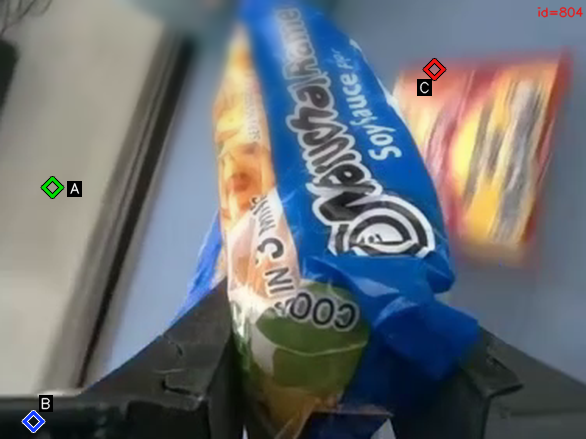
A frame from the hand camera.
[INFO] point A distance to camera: 2015 mm
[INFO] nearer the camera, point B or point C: point B
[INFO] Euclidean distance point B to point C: 372 mm
